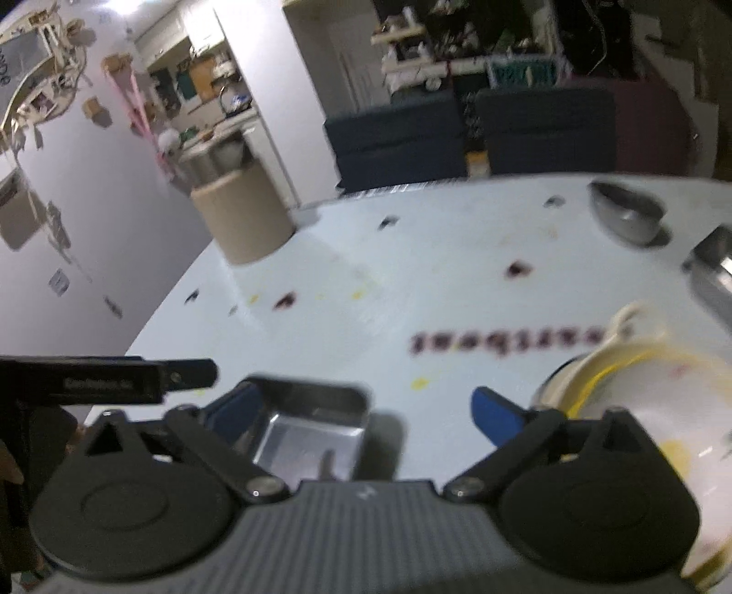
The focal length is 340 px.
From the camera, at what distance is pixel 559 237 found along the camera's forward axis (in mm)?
378

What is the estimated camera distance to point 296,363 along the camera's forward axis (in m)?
0.366

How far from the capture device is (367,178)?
3.225 ft

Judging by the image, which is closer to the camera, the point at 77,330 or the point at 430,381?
the point at 430,381

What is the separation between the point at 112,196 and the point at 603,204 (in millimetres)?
1218

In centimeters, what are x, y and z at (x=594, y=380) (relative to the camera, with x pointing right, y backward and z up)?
(14.8, -18.1, -4.4)

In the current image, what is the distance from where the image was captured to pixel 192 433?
0.244 ft

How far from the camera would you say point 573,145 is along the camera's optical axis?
0.708m

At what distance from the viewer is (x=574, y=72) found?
4.014ft

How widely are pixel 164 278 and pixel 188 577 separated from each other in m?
1.214

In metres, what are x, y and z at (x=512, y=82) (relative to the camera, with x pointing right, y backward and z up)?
(0.831, -1.459, 1.303)

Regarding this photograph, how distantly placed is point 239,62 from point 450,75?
4.503 ft

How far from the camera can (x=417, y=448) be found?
25.5 cm

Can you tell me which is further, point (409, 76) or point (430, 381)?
point (409, 76)

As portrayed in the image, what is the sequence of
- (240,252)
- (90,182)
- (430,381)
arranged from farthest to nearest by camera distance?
1. (90,182)
2. (240,252)
3. (430,381)

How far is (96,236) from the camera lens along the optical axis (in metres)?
0.770

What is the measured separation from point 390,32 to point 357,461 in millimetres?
2205
